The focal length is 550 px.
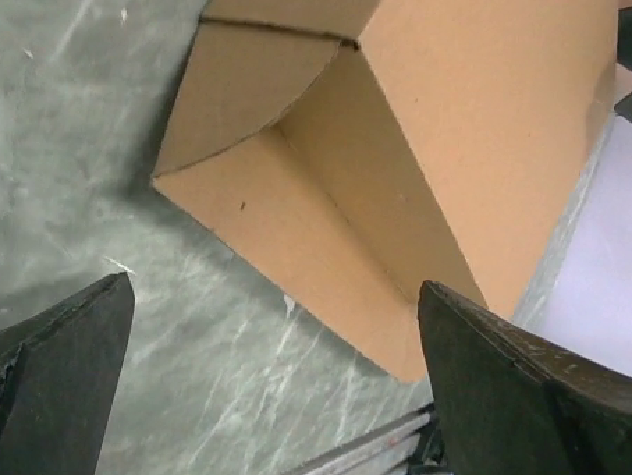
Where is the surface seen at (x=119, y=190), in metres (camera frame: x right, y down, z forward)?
(-0.062, -0.015, 0.167)

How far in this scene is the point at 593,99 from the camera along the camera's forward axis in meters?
0.328

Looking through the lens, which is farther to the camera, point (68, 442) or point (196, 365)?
point (196, 365)

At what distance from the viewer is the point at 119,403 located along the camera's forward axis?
0.199 metres

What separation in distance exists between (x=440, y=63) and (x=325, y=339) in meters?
0.176

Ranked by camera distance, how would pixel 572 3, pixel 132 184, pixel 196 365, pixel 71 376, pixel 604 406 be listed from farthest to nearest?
pixel 572 3 → pixel 196 365 → pixel 132 184 → pixel 71 376 → pixel 604 406

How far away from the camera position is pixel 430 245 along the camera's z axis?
9.72 inches

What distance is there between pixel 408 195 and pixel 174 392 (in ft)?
0.400

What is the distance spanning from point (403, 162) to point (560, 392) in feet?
0.384

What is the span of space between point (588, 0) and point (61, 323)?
0.273m

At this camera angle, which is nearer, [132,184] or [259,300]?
[132,184]

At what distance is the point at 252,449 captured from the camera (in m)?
0.285

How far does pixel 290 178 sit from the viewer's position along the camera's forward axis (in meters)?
0.215

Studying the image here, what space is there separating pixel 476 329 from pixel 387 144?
0.286 feet

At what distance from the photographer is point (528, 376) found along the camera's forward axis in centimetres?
8.6

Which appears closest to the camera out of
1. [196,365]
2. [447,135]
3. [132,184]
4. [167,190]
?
[167,190]

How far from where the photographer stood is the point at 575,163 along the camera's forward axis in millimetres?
341

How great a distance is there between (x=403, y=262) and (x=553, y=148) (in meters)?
0.101

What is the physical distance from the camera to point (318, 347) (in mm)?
301

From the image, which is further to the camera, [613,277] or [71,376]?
[613,277]

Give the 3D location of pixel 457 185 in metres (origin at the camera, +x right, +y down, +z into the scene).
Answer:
(0.054, -0.020, 0.212)

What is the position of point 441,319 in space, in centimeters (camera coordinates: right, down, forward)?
(2.8, 1.8, 12.5)

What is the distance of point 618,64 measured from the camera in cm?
38.8
